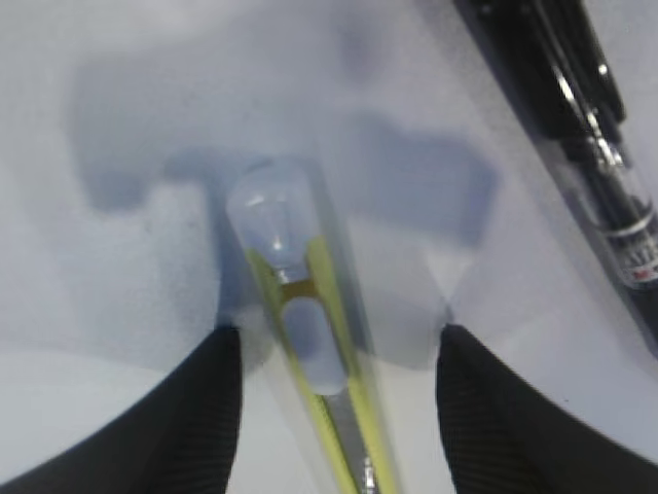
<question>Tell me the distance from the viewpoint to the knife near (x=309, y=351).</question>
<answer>4.3 in.</answer>
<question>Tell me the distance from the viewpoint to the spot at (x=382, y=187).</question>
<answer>4.0 in.</answer>
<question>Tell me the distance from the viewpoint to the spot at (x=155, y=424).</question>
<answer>3.1 in.</answer>
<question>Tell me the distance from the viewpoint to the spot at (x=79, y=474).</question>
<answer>2.5 in.</answer>
